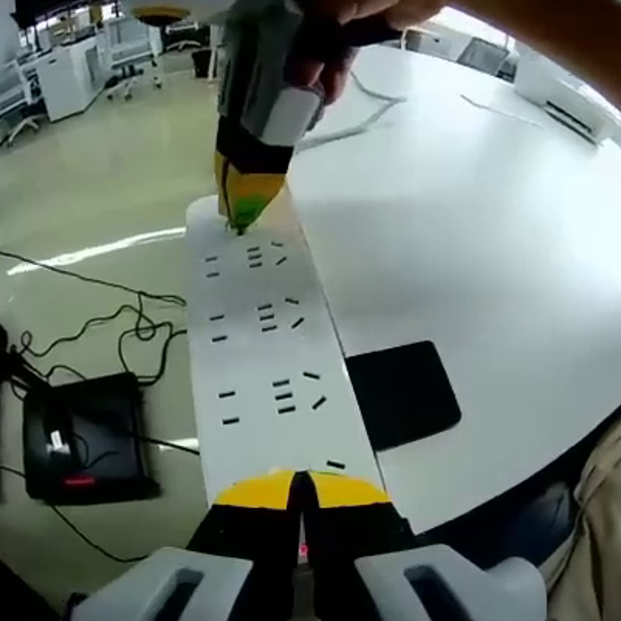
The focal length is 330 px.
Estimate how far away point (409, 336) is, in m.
0.18
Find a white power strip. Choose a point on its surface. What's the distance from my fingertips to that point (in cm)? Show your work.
Where the fingertips would meet: at (290, 446), depth ≈ 12.4 cm
White power strip: at (276, 403), depth ≈ 14.1 cm
Forward = object depth − fingertip depth = 14.1 − 12.4 = 1.7 cm
Right of the fingertips ≈ -0.6 cm
Down from the fingertips ≈ -1.4 cm
Straight-line distance = √(forward² + right² + down²) = √(1.7² + (-0.6)² + (-1.4)²) = 2.3 cm
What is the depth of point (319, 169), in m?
0.26
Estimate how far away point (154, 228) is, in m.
1.28
